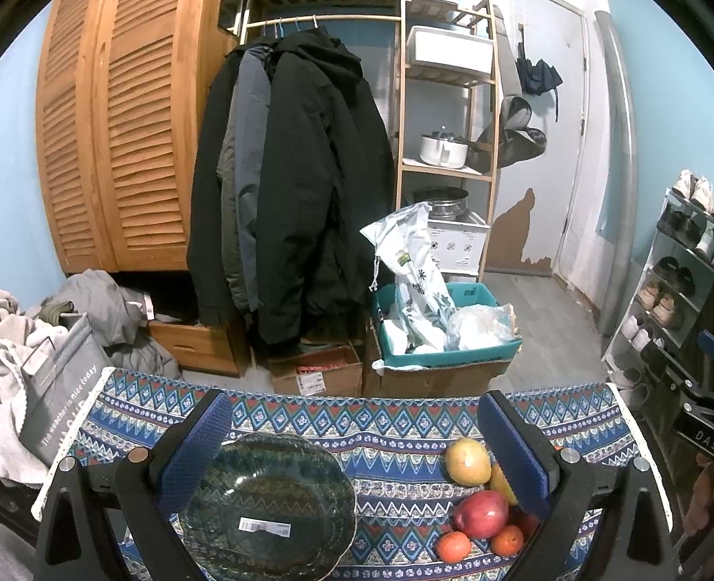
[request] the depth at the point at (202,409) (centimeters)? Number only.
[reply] 8.7
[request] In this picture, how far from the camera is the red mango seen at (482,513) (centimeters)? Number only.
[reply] 26.7
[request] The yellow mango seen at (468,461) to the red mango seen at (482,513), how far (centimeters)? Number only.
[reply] 8.4
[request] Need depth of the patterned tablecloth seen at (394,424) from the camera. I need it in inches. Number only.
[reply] 17.6
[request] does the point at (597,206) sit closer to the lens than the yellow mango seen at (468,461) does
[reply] No
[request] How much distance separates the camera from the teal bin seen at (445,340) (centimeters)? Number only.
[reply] 70.3
